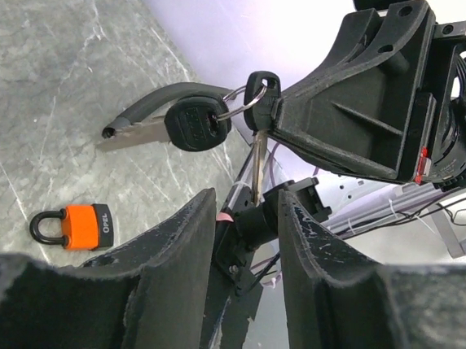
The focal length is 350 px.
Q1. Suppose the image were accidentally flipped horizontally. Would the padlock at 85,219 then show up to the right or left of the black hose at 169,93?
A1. right

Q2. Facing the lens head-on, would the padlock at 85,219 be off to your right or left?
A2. right

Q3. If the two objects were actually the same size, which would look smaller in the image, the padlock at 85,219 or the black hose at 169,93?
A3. the black hose

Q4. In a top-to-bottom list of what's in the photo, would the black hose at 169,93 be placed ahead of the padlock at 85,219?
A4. yes

